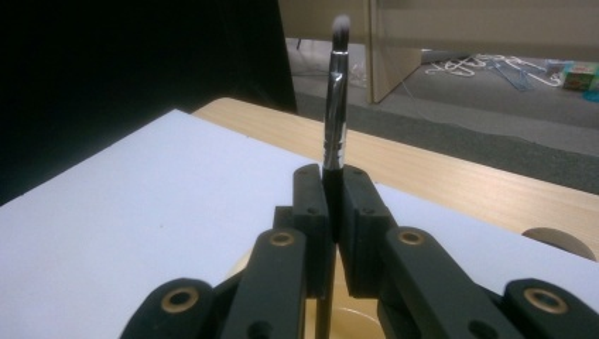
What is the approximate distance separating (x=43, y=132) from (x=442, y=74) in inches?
73.17

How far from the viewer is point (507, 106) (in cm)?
142.9

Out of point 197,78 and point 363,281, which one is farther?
point 197,78

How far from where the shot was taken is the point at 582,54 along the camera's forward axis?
3.514 ft

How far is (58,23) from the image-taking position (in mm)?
889

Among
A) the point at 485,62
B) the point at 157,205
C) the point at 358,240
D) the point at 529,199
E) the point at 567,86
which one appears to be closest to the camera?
the point at 358,240

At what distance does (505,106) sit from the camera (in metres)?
1.433

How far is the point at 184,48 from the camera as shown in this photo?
3.887ft

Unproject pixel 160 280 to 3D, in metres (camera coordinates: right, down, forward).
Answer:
(-0.121, 0.097, 0.267)

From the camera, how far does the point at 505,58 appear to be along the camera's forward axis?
70.32 inches

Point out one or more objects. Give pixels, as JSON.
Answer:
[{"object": "thin makeup brush", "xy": [336, 106]}]

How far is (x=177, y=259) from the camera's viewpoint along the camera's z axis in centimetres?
28.2

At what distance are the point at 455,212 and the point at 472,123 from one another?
4.267 feet

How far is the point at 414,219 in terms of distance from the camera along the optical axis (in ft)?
0.888

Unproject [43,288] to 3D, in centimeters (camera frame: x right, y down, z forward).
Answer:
(-23.6, 11.0, 28.0)

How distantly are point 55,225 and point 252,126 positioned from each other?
0.275 m

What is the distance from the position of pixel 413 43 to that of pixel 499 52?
33.7 cm

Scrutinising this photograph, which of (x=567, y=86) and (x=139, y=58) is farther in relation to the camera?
(x=567, y=86)
